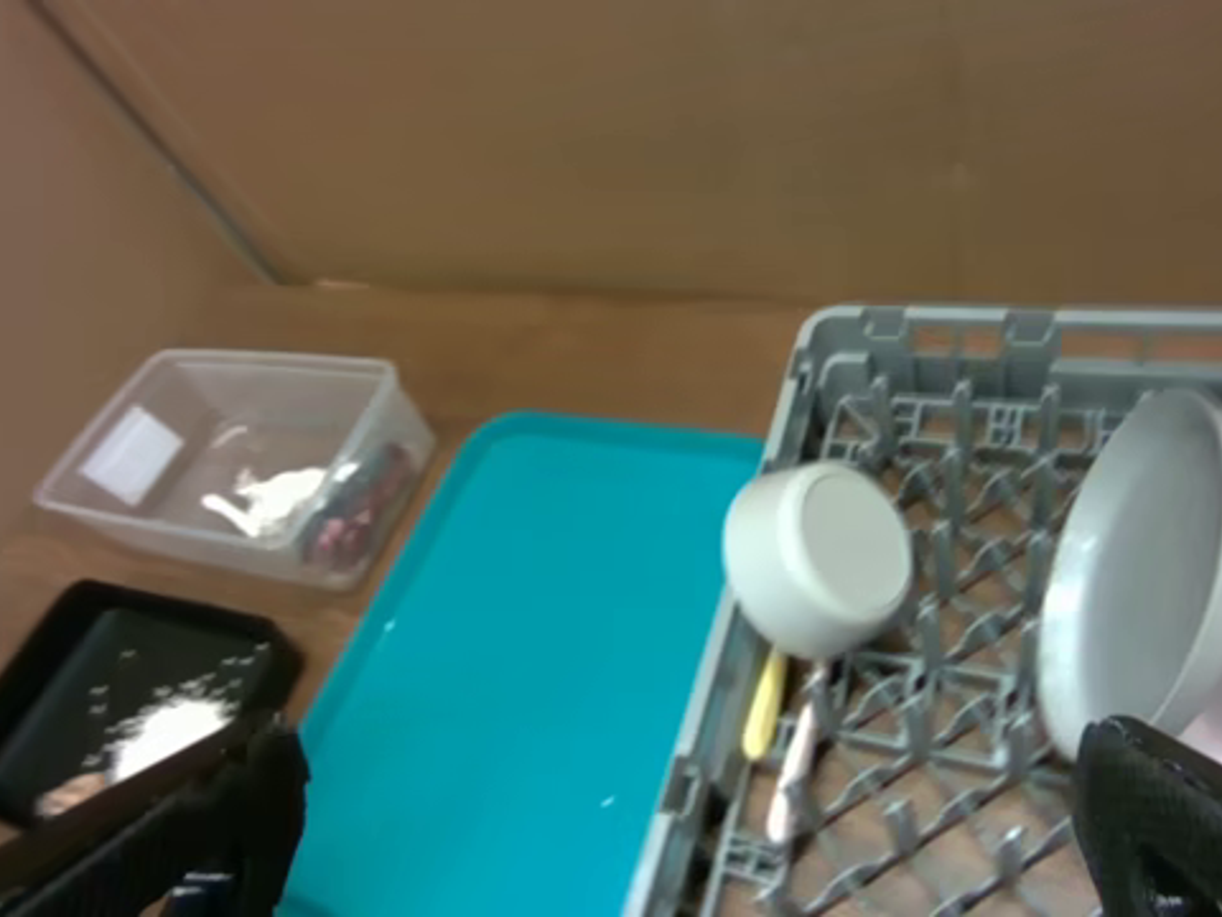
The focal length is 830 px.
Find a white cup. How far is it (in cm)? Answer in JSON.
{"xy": [815, 538], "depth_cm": 45.6}
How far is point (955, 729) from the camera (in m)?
0.48
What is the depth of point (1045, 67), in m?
0.51
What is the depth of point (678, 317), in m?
0.79
